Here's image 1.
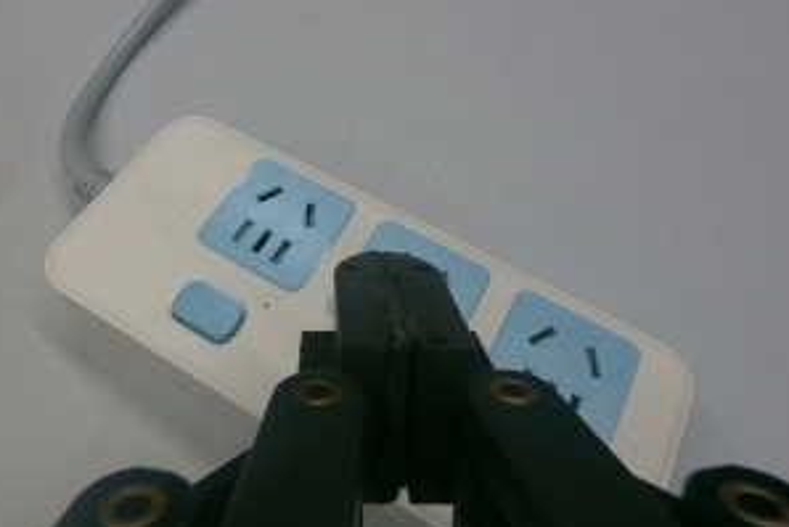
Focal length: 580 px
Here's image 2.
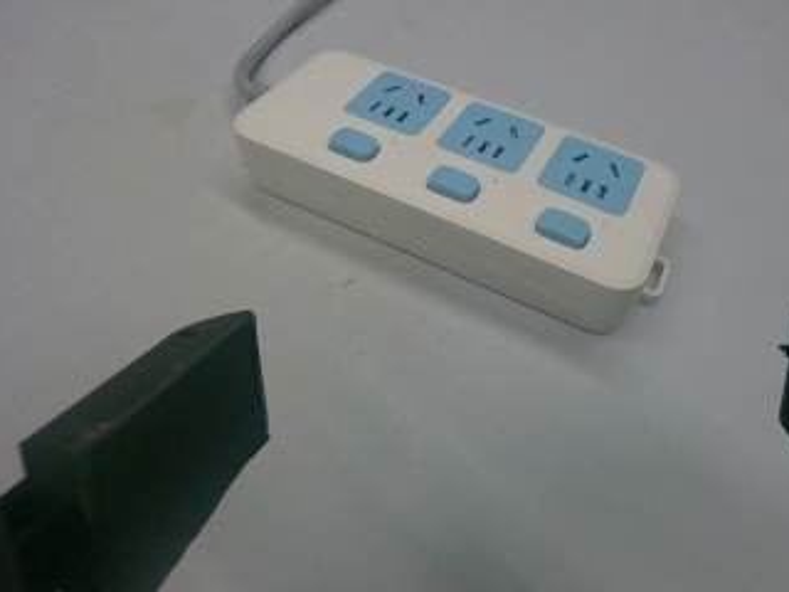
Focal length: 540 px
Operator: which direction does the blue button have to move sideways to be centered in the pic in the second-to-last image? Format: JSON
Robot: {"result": "right"}
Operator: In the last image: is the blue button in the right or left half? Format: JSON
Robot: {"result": "right"}
